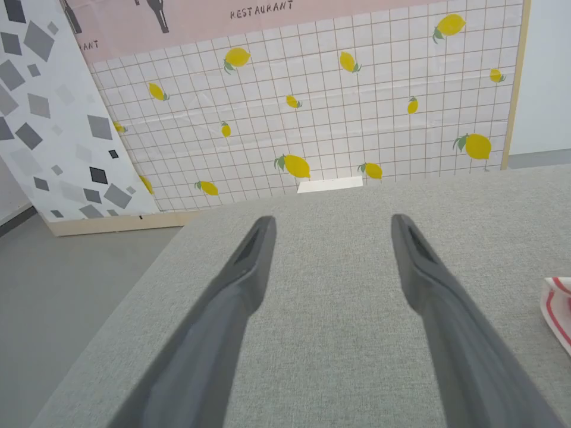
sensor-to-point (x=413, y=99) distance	82.2 centimeters.
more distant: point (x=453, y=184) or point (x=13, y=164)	Point (x=13, y=164).
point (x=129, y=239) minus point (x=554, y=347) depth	109.3 centimeters.
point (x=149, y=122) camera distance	101.6 centimeters.
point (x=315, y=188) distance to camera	99.3 centimeters.
